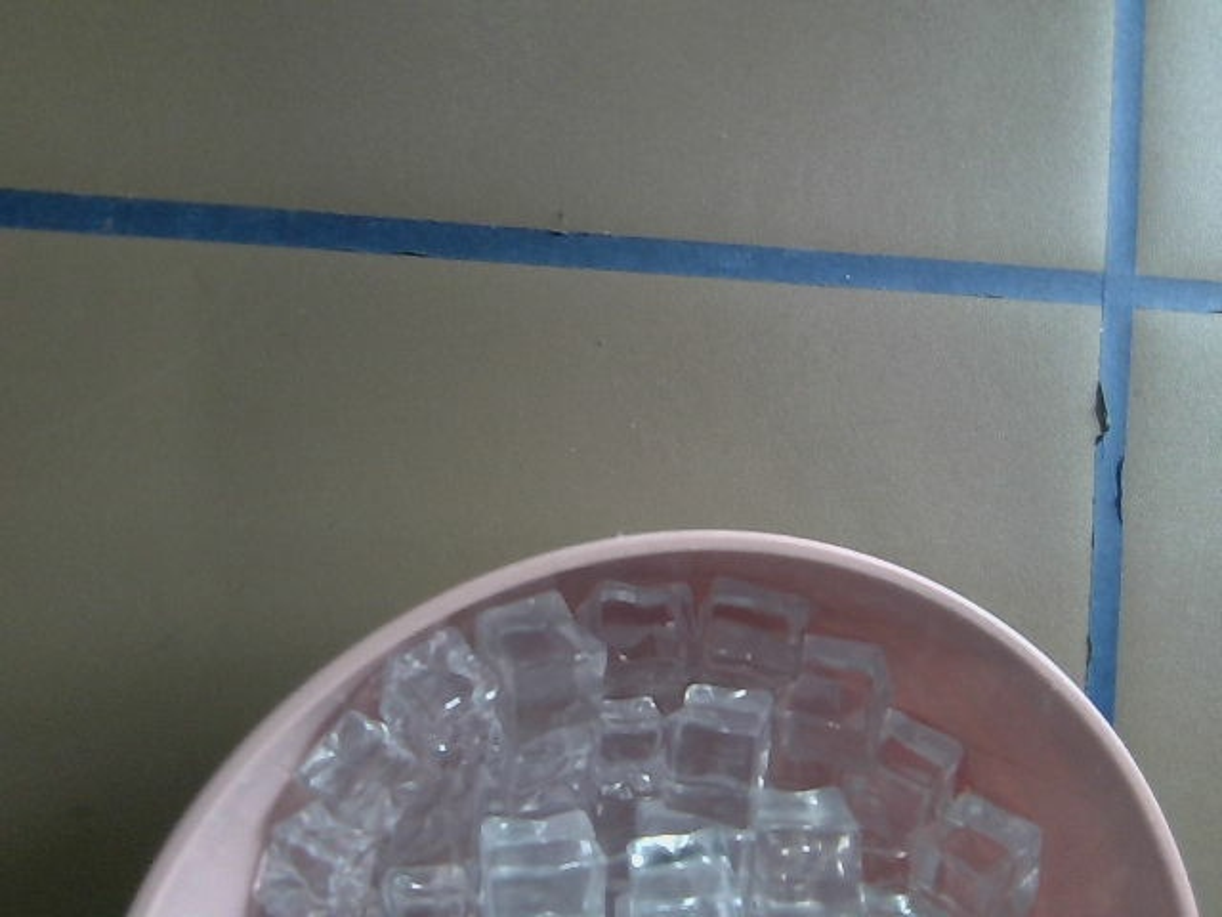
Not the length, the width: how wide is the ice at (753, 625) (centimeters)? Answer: About 2.3 centimeters
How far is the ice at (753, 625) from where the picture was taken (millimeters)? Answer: About 204 millimeters
